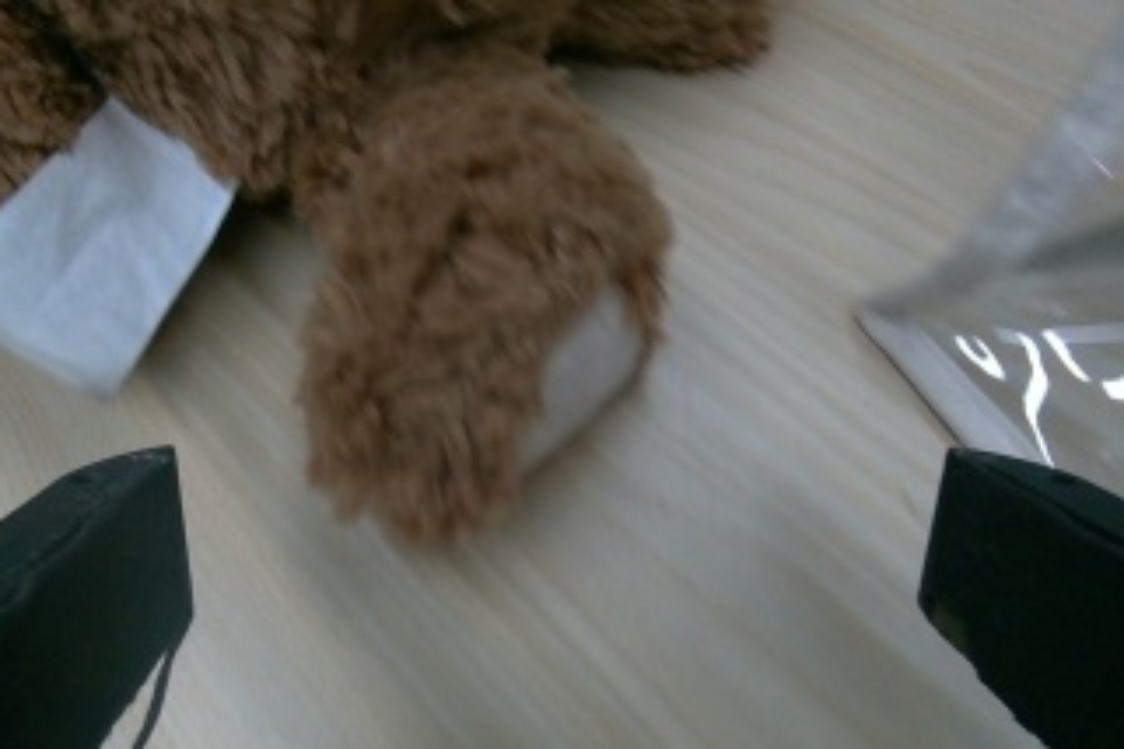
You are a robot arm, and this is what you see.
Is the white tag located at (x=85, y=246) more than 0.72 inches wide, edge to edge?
Yes
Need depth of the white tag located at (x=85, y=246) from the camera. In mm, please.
165 millimetres
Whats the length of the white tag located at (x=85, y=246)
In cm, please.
5.8 centimetres
